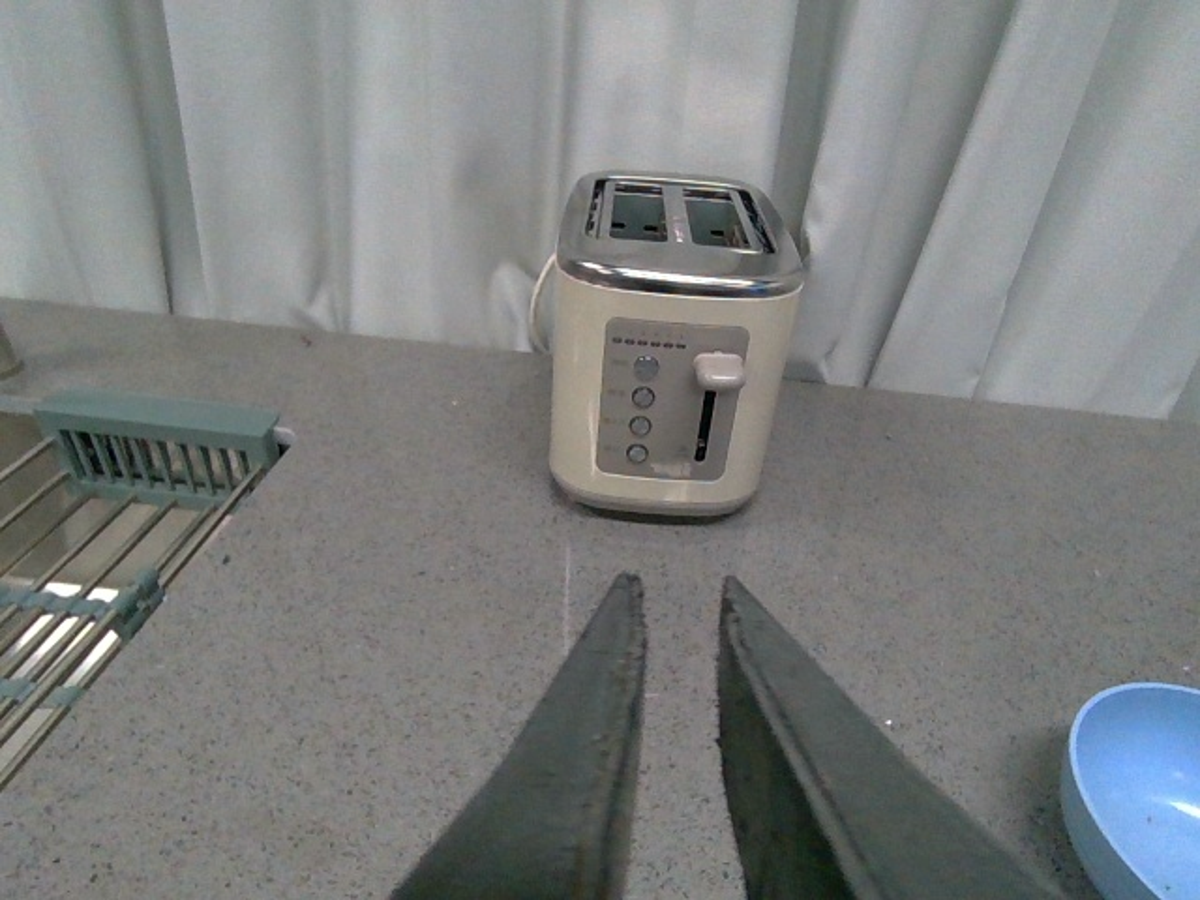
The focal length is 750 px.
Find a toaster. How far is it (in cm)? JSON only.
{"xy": [647, 398], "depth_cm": 45.8}
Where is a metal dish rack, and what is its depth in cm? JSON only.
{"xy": [109, 514], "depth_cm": 58.7}
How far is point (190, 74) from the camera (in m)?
0.618
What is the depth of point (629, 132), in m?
0.615
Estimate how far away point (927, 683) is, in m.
0.417
